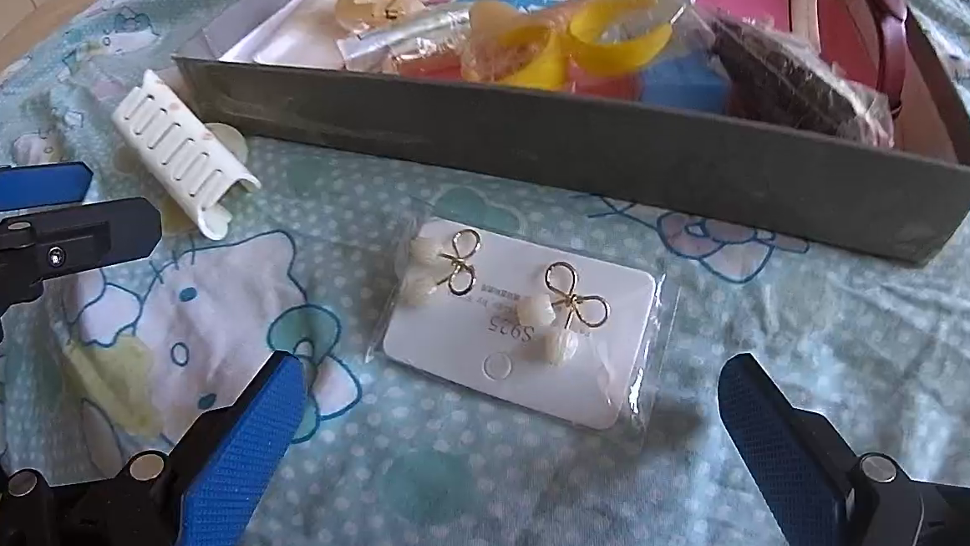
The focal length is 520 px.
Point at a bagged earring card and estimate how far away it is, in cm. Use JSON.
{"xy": [546, 329], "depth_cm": 12.0}
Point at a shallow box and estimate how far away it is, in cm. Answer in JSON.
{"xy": [263, 68], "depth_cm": 15.9}
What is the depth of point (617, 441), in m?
0.11
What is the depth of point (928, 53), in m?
0.14
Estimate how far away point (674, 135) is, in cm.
12.7
